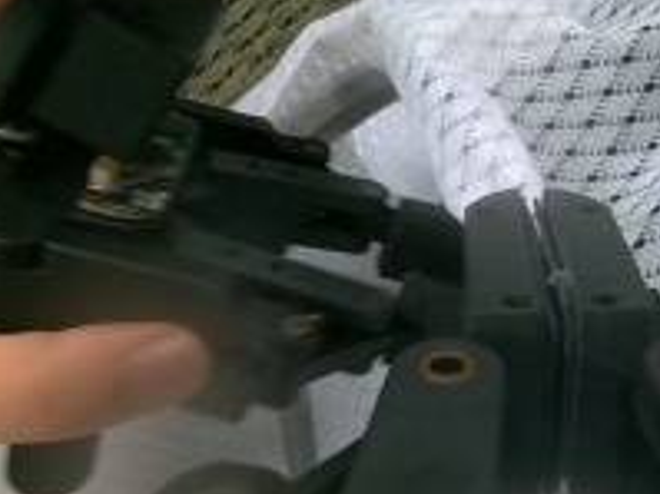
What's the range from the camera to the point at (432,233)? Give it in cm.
I'd estimate 19.3 cm.
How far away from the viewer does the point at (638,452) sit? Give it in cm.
Maybe 7.4 cm.
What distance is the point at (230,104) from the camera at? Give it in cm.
Maybe 33.3 cm.
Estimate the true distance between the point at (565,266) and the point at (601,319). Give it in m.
Roughly 0.011 m.
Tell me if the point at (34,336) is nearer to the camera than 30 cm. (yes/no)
Yes.
